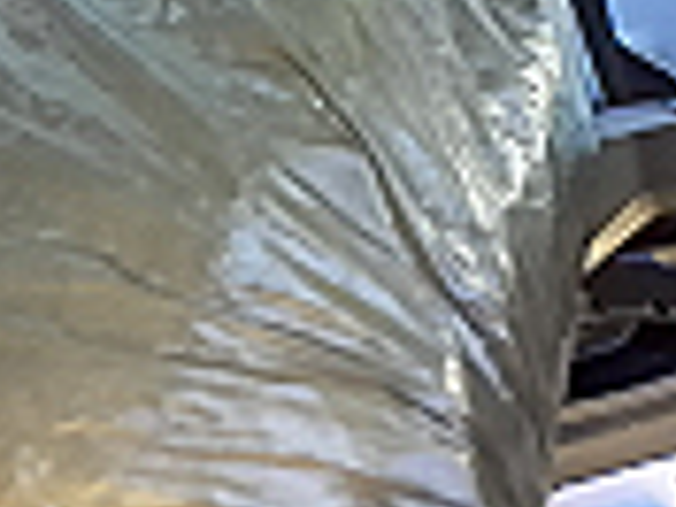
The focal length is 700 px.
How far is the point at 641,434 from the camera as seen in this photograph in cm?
46.2

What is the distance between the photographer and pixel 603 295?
300 mm

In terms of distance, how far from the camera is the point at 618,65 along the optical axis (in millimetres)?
510

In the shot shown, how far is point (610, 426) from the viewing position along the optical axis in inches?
17.90

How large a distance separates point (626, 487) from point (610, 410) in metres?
0.054

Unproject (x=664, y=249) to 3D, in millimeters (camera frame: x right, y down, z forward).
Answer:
(136, -2, 293)

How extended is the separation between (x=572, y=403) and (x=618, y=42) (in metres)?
0.265

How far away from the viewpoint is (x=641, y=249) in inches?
11.66

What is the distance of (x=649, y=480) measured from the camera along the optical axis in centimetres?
46.5

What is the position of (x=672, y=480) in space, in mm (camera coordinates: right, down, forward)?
(219, 148, 468)

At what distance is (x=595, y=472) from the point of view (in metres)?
0.460

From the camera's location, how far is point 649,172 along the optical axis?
0.862 feet
